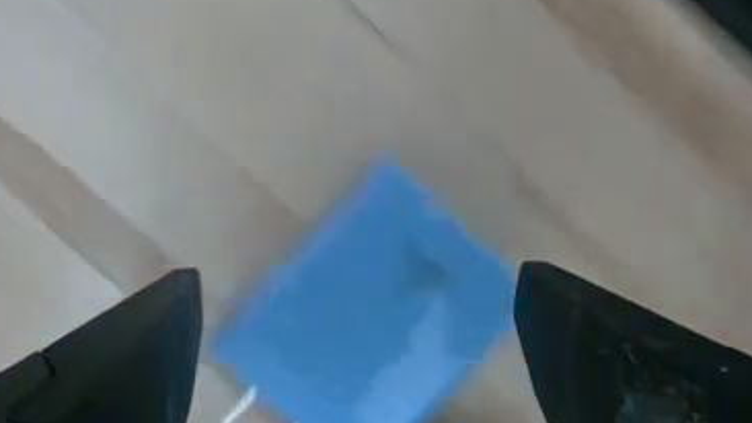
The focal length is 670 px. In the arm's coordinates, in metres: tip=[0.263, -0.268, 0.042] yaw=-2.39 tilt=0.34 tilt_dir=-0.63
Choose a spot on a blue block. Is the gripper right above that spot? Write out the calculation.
Blue block: at (358, 335)
Going straight down, the gripper lands at: (364, 269)
Offset right in the picture ≈ -0.002 m
Offset up in the picture ≈ -0.014 m
Picture right, in the arm's axes = (cos(yaw), sin(yaw)) = (cos(-2.39), sin(-2.39)) = (-0.731, -0.683)
Picture up, in the arm's axes = (-sin(yaw), cos(yaw)) = (0.683, -0.731)
Move = offset right * picture right + offset up * picture up = -0.002 * (-0.731, -0.683) + (-0.014) * (0.683, -0.731) = (-0.008, 0.012) m
Goal = tip + move = (0.263, -0.268) + (-0.008, 0.012) = (0.255, -0.256) m
Length of the move = sqrt((-0.008)^2 + 0.012^2) = 0.014 m
Lined up (within 0.02 m)? 0.014 < 0.02, so yes
